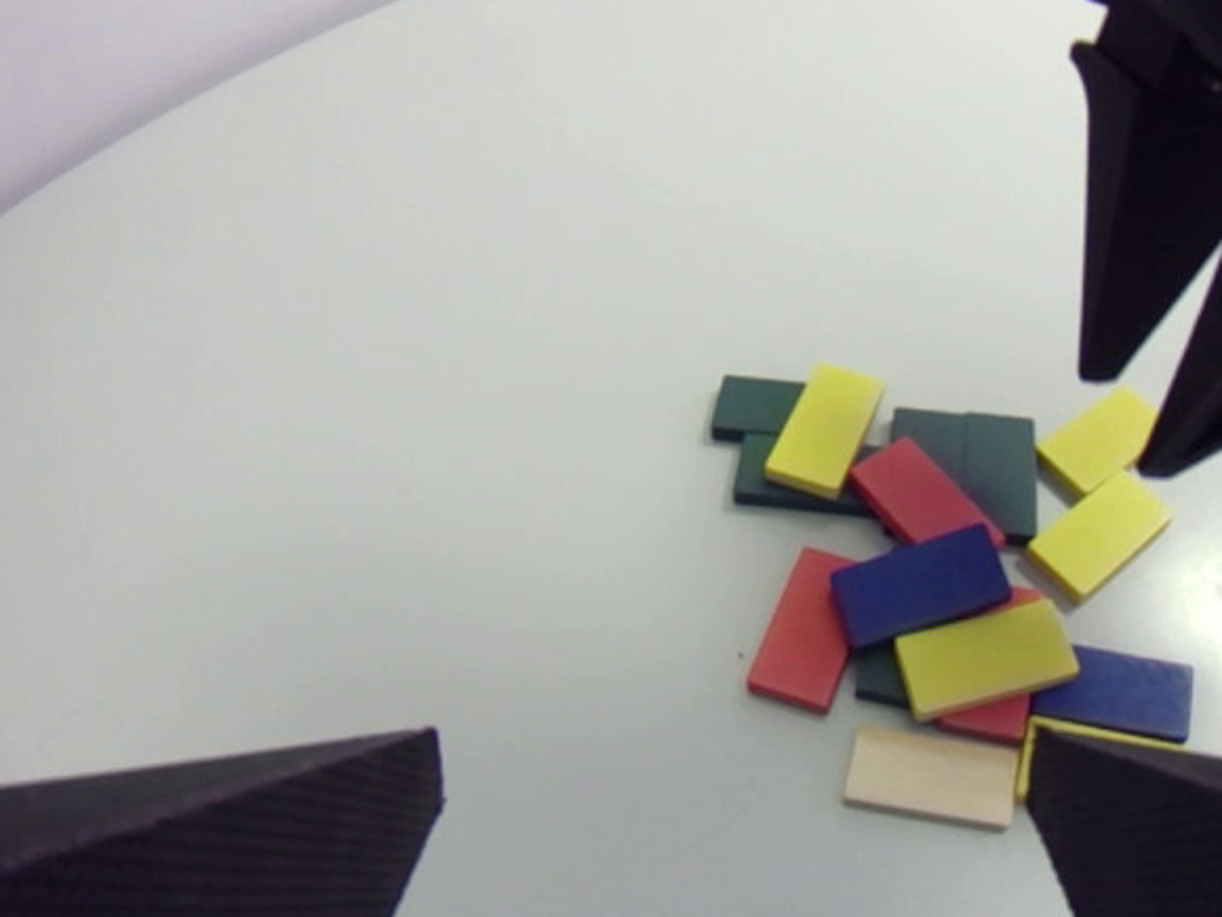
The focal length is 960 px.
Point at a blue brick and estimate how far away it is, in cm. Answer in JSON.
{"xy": [932, 582], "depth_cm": 23.2}
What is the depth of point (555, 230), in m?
0.345
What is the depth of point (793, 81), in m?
0.396
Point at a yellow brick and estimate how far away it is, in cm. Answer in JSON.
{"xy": [829, 420], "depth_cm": 26.9}
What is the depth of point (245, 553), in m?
0.271
